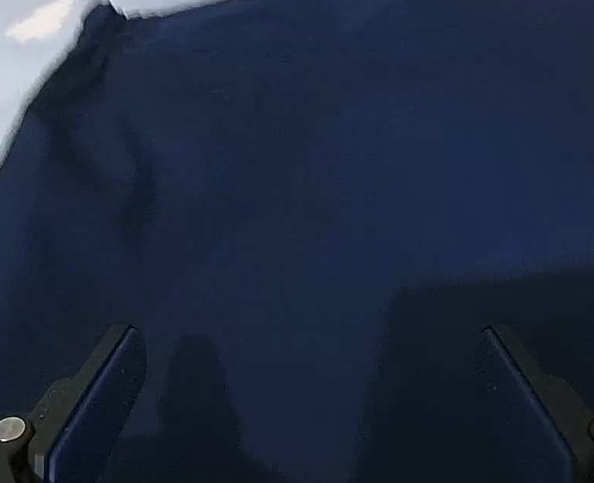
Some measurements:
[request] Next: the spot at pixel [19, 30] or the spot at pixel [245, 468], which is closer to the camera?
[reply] spot at pixel [245, 468]
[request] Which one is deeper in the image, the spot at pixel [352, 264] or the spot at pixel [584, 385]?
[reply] spot at pixel [352, 264]
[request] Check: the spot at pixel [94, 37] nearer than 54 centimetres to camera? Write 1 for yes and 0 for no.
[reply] 1
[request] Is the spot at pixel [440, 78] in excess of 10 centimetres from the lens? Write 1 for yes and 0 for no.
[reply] 1
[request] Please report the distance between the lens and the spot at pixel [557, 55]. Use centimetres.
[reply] 19.8
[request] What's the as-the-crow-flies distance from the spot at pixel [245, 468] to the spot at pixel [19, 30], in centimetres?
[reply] 40.9
